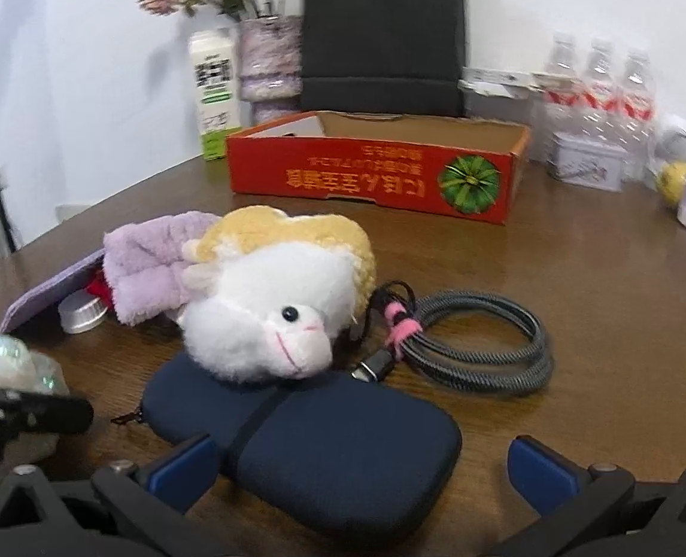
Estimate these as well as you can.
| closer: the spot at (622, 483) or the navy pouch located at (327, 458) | the spot at (622, 483) |
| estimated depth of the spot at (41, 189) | 1218 mm |
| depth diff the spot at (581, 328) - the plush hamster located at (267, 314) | 91 mm |
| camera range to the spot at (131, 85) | 914 mm |
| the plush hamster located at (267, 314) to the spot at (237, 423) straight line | 45 mm |
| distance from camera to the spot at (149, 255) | 241 mm |
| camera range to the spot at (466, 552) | 134 mm |
